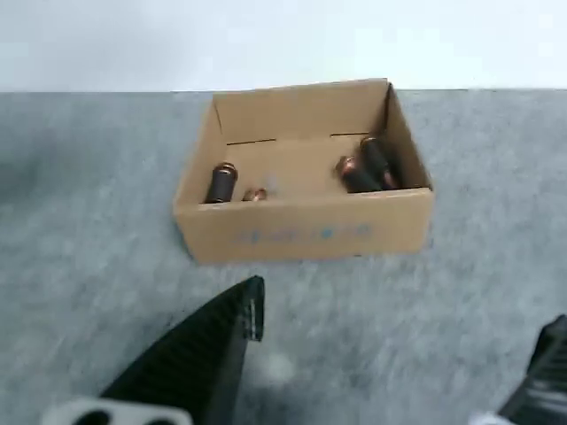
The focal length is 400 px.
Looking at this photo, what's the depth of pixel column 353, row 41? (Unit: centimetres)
41.0

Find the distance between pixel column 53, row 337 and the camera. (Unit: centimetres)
23.6

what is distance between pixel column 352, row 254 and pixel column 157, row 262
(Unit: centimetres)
13.3

